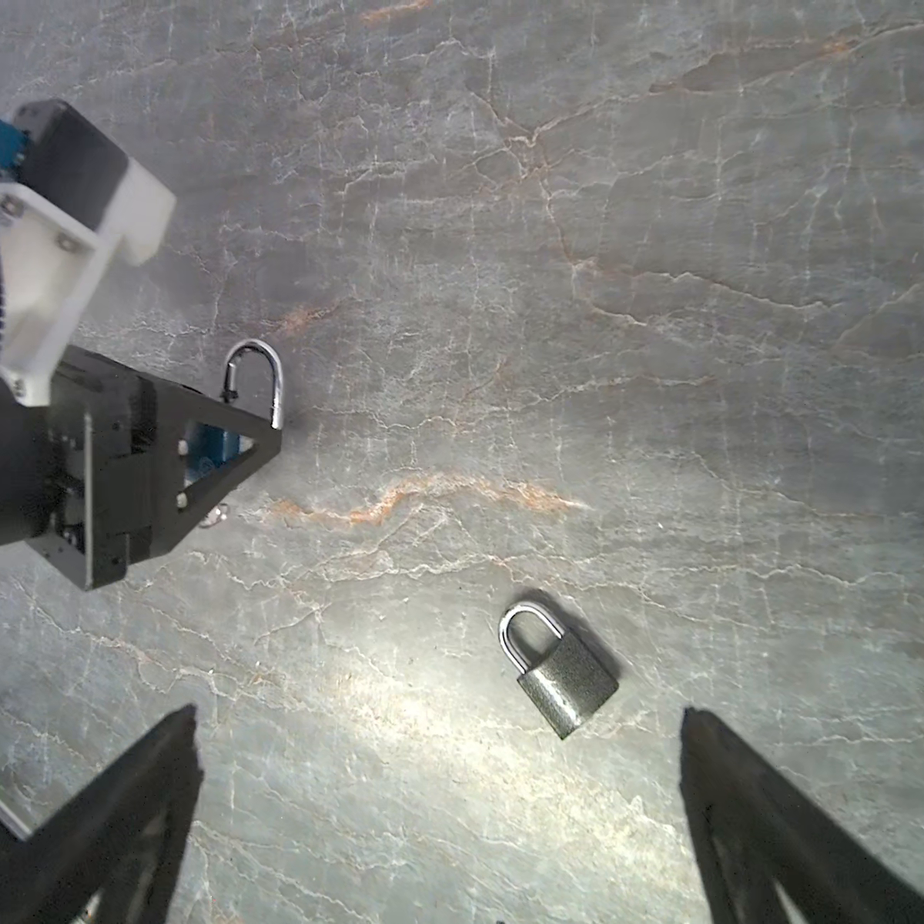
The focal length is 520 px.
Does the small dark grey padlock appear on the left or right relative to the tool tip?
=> right
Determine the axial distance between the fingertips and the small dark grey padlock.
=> approximately 8.6 cm
